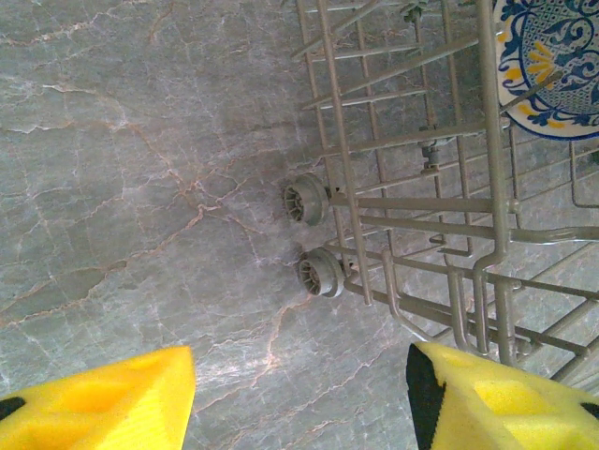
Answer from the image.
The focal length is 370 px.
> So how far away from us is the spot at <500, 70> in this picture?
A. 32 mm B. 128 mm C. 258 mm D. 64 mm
C
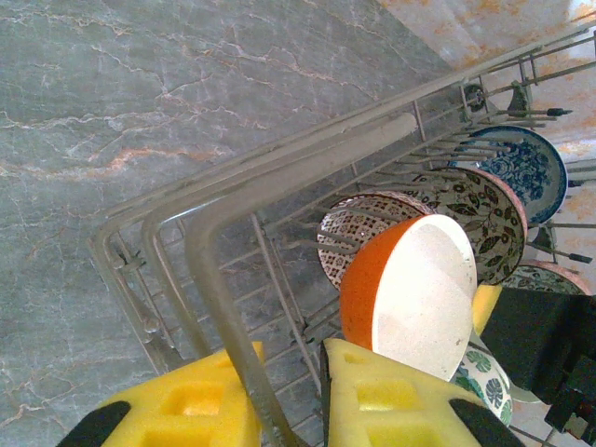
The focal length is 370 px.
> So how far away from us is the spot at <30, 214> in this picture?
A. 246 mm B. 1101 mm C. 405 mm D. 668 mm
A
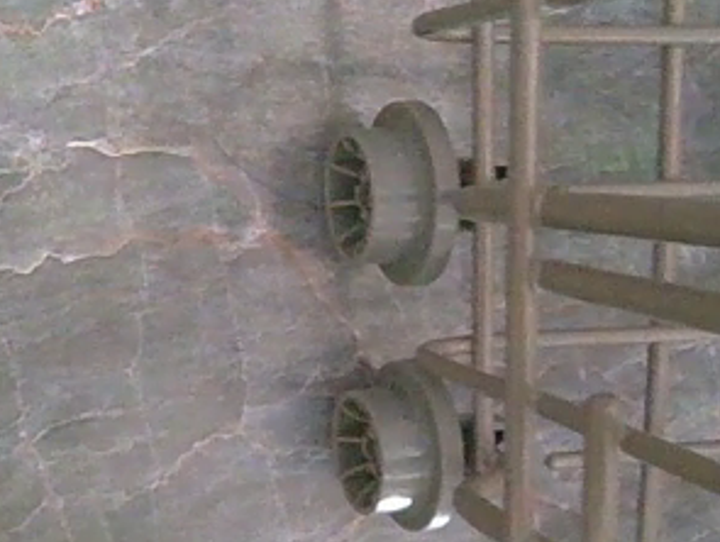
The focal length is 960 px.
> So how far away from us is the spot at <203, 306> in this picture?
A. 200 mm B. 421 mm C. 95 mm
A
